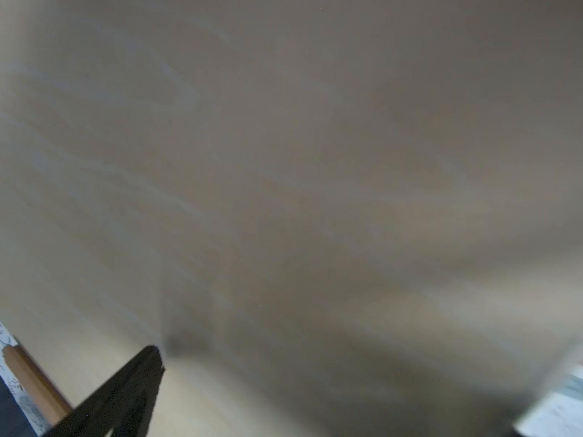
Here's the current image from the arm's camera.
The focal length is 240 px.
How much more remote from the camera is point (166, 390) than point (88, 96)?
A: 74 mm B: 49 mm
B
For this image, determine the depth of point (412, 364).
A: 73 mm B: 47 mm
A
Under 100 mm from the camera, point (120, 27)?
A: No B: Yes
B
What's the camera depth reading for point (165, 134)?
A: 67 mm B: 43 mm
A
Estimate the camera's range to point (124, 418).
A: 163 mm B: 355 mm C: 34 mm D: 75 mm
D
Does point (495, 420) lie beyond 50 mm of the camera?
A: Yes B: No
A
